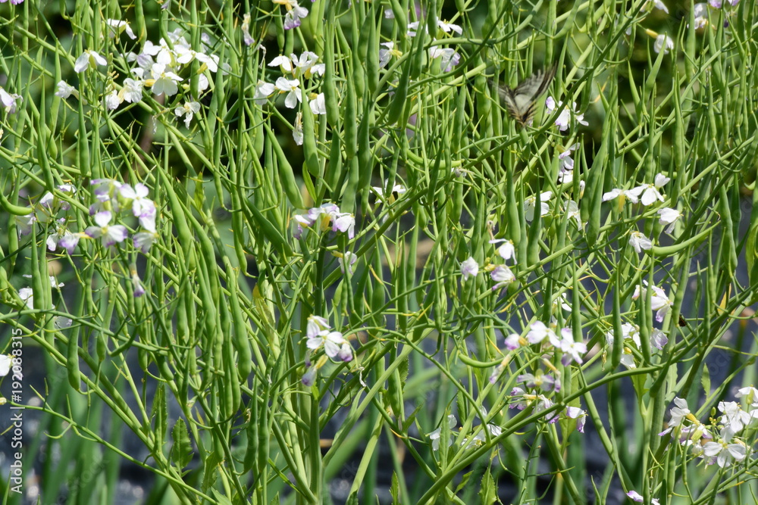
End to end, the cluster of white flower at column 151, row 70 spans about 8.9 cm.
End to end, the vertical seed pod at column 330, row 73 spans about 6.0 cm.
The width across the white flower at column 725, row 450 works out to 2.4 cm.
